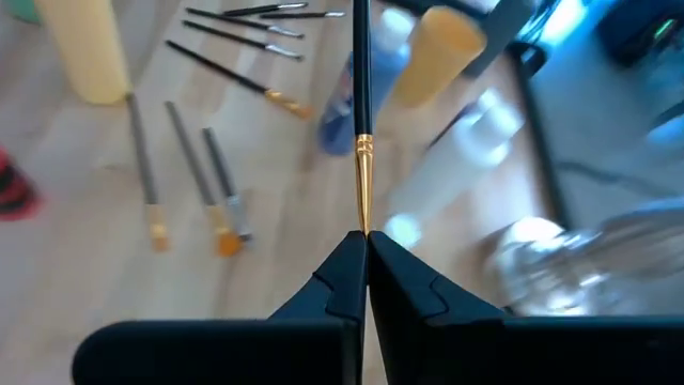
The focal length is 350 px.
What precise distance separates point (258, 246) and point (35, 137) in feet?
0.709

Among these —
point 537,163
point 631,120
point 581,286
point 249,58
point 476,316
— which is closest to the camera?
point 476,316

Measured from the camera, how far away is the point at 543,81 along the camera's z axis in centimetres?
235.9

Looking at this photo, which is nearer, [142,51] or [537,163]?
[142,51]

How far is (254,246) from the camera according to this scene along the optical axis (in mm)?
321

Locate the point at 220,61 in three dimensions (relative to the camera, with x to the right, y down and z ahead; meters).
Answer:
(-0.142, -0.153, 0.413)

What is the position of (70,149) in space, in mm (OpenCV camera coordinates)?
(-241, -36, 308)

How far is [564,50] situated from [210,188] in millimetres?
3228

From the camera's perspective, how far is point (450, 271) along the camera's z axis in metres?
0.378

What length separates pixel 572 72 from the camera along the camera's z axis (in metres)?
2.570

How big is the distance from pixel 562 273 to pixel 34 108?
52.1 centimetres

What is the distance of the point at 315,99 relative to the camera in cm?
43.3

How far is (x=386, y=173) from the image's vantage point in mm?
414

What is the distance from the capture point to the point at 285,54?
45.1cm

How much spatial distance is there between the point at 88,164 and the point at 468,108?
38.7 centimetres

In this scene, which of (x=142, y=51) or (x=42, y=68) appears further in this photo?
(x=142, y=51)

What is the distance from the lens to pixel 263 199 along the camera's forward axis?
34.6 cm

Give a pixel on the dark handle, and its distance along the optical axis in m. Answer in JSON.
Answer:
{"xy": [358, 64], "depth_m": 0.123}
